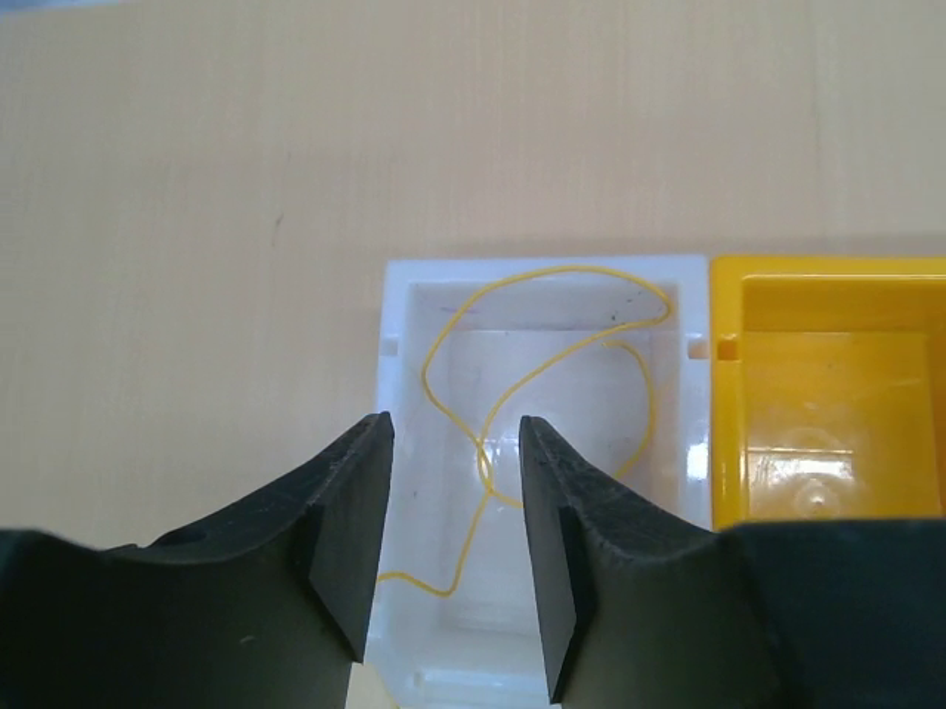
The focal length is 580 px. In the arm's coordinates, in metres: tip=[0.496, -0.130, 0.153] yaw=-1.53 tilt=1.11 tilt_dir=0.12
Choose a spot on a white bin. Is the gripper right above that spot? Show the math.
White bin: at (458, 650)
Going straight down, the gripper lands at: (511, 455)
Error right in the picture ≈ -0.024 m
Error up in the picture ≈ -0.087 m
Picture right, in the arm's axes = (cos(yaw), sin(yaw)) = (cos(-1.53), sin(-1.53)) = (0.041, -0.999)
Picture up, in the arm's axes = (-sin(yaw), cos(yaw)) = (0.999, 0.041)
Move = error right · picture right + error up · picture up = -0.024 · (0.041, -0.999) + (-0.087) · (0.999, 0.041) = (-0.088, 0.020) m
Target = tip + move = (0.496, -0.130) + (-0.088, 0.020) = (0.408, -0.110) m
Distance to move = √((-0.088)² + 0.020²) = 0.090 m
Lined up (within 0.02 m)? 0.090 ≥ 0.02, so no
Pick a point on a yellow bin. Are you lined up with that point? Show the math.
Yellow bin: at (829, 346)
Going straight down, the gripper lands at: (511, 455)
Error right in the picture ≈ 0.149 m
Error up in the picture ≈ 0.046 m
Picture right, in the arm's axes = (cos(yaw), sin(yaw)) = (cos(-1.53), sin(-1.53)) = (0.041, -0.999)
Picture up, in the arm's axes = (-sin(yaw), cos(yaw)) = (0.999, 0.041)
Move = error right · picture right + error up · picture up = 0.149 · (0.041, -0.999) + 0.046 · (0.999, 0.041) = (0.052, -0.147) m
Target = tip + move = (0.496, -0.130) + (0.052, -0.147) = (0.548, -0.277) m
Distance to move = √(0.052² + (-0.147)²) = 0.156 m
Lined up (within 0.02 m)? 0.156 ≥ 0.02, so no
